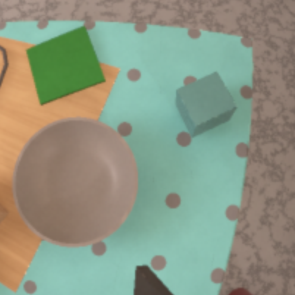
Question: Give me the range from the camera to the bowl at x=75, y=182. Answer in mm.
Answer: 281 mm

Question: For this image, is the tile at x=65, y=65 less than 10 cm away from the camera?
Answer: no

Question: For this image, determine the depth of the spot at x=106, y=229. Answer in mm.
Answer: 252 mm

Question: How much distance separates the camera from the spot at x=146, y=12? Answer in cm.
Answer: 117.2 cm

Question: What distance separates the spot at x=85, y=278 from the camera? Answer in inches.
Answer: 10.5 in

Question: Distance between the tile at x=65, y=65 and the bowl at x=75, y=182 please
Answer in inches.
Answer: 4.7 in

